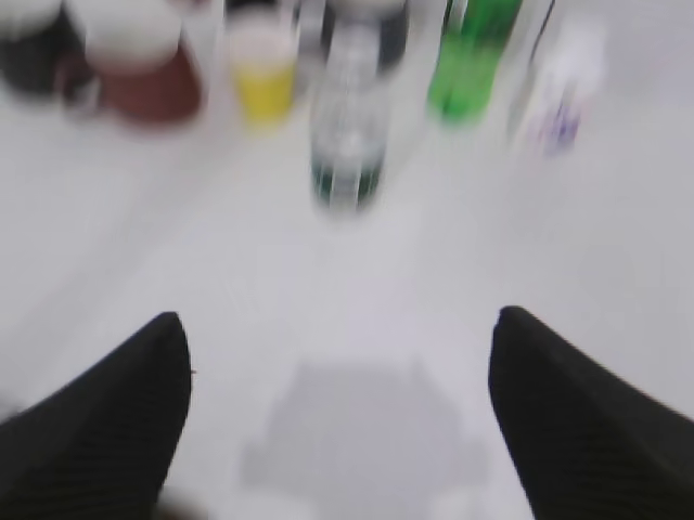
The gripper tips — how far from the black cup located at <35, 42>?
441mm
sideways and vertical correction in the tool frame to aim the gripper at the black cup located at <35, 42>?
242mm to the left, then 40mm up
